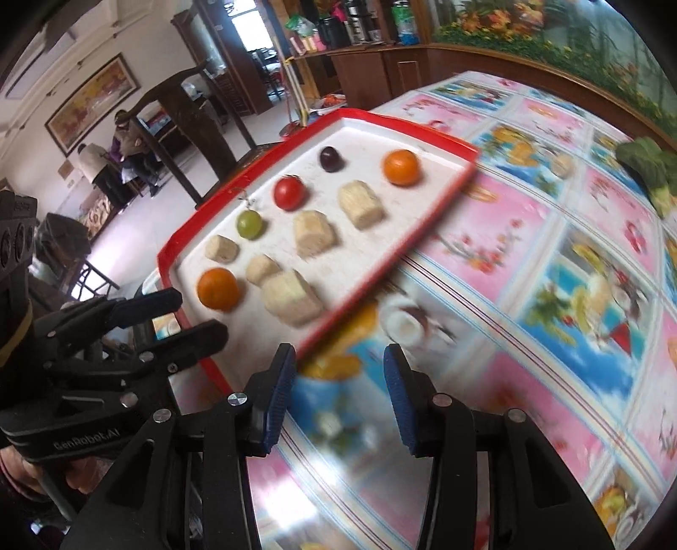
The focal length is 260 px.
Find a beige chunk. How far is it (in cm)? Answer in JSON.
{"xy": [290, 298], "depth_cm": 15.5}
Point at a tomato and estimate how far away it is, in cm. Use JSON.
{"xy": [290, 193], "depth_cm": 22.7}
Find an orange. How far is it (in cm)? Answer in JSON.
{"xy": [217, 289], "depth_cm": 18.3}
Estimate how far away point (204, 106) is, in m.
2.51
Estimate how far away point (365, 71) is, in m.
1.08
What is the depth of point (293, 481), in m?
0.12
